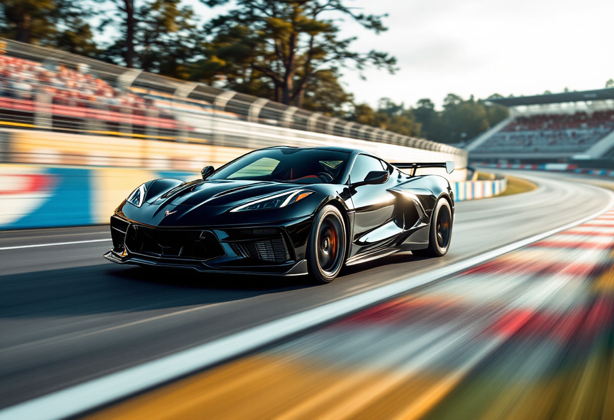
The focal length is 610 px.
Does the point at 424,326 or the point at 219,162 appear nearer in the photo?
the point at 424,326

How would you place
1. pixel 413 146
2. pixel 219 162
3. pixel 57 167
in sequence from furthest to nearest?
pixel 413 146, pixel 219 162, pixel 57 167

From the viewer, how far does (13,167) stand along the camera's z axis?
27.9 ft

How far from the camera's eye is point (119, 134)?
447 inches

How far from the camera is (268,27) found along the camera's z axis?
34.2m

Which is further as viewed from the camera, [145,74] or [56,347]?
[145,74]

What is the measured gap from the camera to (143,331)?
3.29 meters

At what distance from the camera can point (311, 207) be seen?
15.2ft

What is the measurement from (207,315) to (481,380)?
5.57ft

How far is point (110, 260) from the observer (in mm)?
4672

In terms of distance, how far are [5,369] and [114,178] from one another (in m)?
7.92

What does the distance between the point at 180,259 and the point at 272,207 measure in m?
0.76

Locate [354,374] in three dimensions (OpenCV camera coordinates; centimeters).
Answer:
(21, 74, 273)

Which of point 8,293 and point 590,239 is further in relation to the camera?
point 590,239

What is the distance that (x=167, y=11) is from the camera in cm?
3259

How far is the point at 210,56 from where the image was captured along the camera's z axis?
1325 inches

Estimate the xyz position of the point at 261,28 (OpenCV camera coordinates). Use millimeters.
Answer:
(-2632, -10485, 34969)

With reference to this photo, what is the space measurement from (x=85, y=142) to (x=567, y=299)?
8.31 m

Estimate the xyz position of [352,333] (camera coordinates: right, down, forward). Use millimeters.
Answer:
(255, 689, 3389)

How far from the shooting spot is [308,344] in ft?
10.3

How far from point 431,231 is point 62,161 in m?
6.19

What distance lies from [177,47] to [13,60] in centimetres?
2270

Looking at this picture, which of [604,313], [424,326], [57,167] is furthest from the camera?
[57,167]
